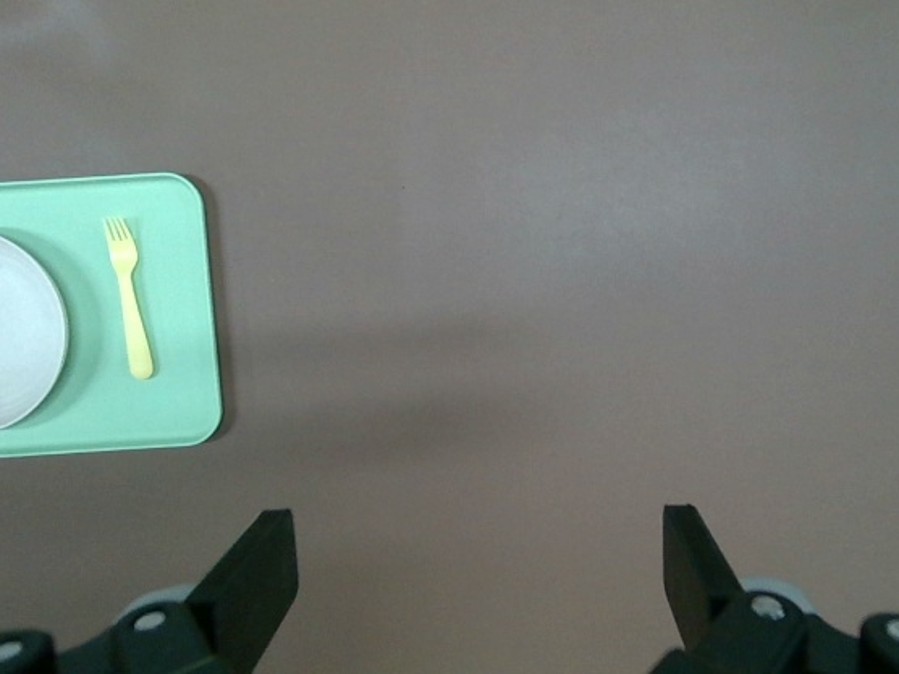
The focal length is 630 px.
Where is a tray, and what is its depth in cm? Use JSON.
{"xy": [99, 408], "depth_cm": 61.3}
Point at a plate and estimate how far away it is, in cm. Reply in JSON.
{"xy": [34, 325], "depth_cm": 60.8}
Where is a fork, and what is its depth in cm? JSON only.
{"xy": [117, 230], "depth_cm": 60.2}
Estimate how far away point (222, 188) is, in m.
0.603
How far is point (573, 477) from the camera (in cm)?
62.1
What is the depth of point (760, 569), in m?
0.627
